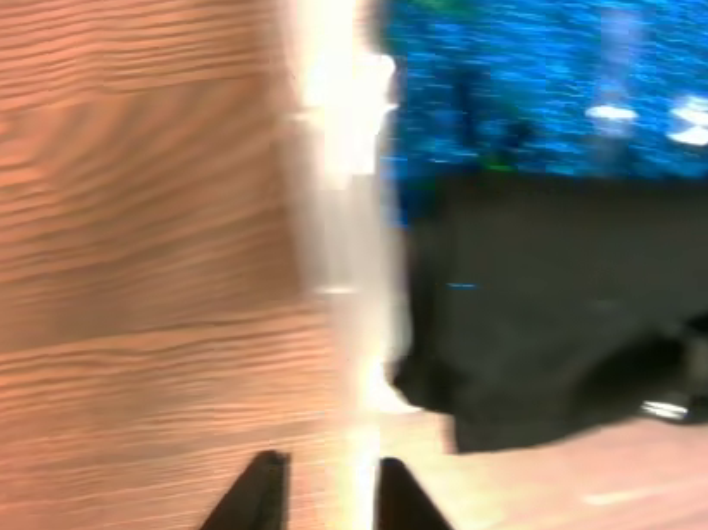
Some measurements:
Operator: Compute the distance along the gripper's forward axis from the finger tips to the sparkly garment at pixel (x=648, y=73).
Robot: 158 mm
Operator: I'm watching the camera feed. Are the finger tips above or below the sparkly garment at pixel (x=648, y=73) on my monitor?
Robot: Below
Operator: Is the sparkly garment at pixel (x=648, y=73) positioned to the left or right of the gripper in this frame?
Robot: Right
